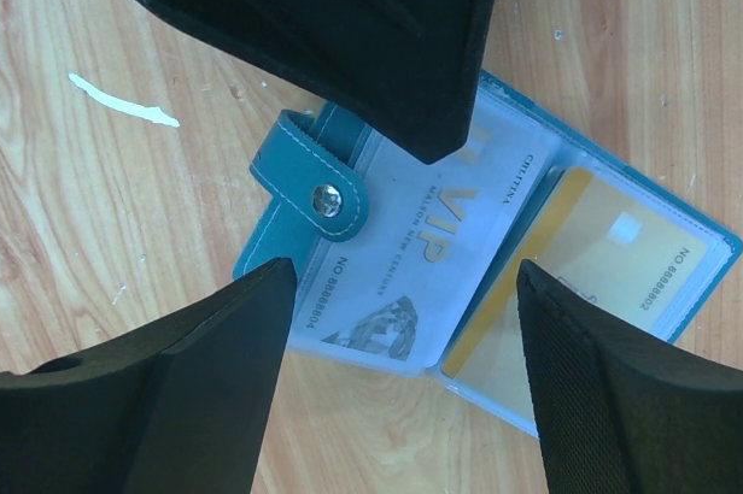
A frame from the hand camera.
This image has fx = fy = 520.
Prompt: If an outpainting tool extended the scene outward past the white VIP card @ (388, 286), away from the yellow card @ (615, 250), which border would grow, left or right?
Response: Left

Prompt: Tap the yellow card @ (615, 250) on its side nearest the white VIP card @ (388, 286). Does it scoot left or right as the camera sees it?
Response: Right

